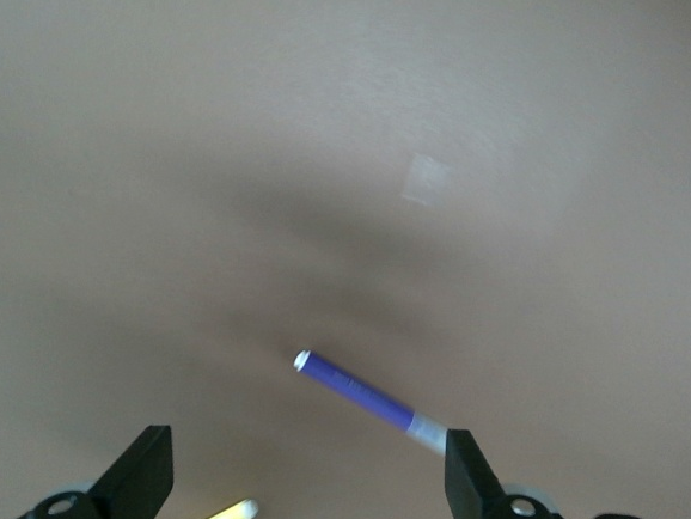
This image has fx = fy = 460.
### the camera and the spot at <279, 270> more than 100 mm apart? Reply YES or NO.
YES.

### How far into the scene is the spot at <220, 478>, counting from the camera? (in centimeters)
About 38.0 cm.

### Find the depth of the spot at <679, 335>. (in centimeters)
About 32.2 cm.

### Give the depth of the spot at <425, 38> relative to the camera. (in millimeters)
About 288 mm.

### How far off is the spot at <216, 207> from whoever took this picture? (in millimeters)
About 324 mm.

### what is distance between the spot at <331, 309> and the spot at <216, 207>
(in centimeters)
About 10.9 cm.

